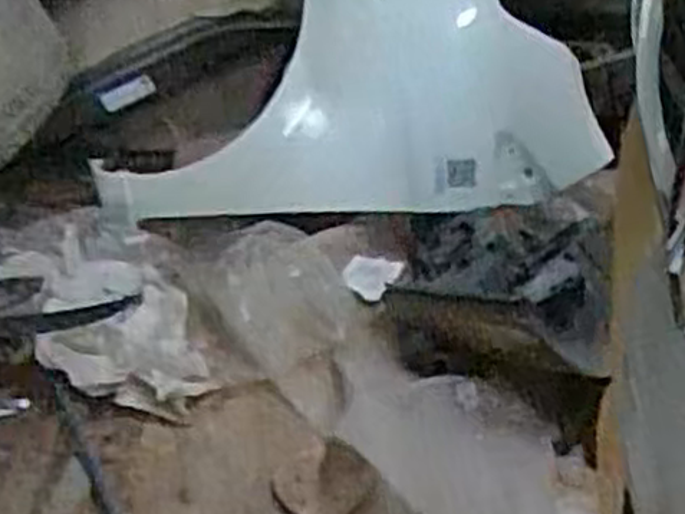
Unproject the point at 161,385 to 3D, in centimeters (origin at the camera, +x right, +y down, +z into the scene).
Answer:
(-23.5, 16.7, 140.8)

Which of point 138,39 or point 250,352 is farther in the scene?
point 138,39

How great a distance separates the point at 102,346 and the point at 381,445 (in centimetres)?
40.6

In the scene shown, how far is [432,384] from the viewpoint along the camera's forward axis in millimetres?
1382

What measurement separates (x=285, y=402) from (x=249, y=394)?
0.162ft

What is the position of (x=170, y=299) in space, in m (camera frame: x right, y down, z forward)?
(-0.250, 0.061, 1.560)

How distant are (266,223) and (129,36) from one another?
1.551ft

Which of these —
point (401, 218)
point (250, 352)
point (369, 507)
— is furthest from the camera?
point (401, 218)

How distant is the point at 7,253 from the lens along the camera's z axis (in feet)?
5.711

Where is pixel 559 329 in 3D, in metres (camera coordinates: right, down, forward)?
(0.273, 0.091, 1.327)

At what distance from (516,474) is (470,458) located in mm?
60

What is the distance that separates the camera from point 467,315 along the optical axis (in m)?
1.387

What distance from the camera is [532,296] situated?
135.1 centimetres

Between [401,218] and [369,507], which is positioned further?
[401,218]

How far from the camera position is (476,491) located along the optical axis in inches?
49.77

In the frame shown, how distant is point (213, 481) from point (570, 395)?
45.4 centimetres

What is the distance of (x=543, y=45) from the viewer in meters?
1.716

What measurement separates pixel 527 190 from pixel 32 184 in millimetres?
987

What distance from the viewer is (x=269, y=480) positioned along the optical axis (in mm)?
1291

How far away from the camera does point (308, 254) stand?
165.9cm

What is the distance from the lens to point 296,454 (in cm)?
132.6

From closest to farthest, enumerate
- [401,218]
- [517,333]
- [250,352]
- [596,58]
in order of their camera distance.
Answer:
[517,333]
[250,352]
[401,218]
[596,58]
